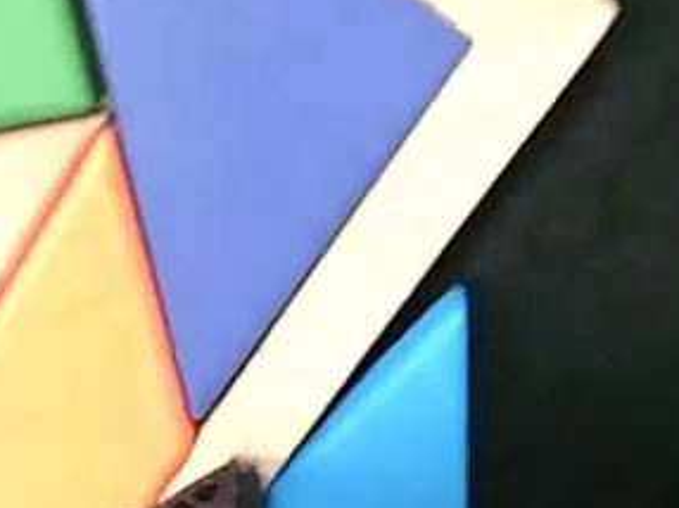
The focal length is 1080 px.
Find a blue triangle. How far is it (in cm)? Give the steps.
Position in the image: (369, 499)
Opposite edges: (274, 483), (466, 483)
Size in pixels = 466 - 274 = 192 px
True size ≈ 2.1 cm
Distance = focal length × true size / size in pixels = 1080 × 2.1 / 192 = 11.8 cm
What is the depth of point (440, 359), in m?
0.11
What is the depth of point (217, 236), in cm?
11.2
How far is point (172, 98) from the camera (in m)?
0.11
